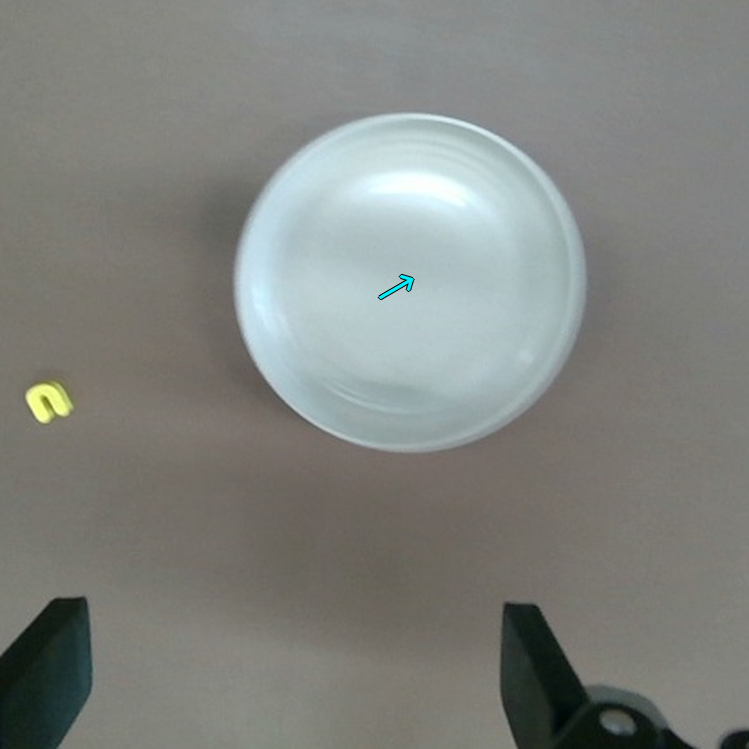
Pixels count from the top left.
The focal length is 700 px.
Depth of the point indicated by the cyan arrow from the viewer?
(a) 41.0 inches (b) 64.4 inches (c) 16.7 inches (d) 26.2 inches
(c)
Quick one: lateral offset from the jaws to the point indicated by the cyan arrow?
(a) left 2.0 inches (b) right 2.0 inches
(b)
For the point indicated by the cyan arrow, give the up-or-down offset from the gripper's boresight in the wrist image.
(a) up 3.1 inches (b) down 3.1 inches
(a)
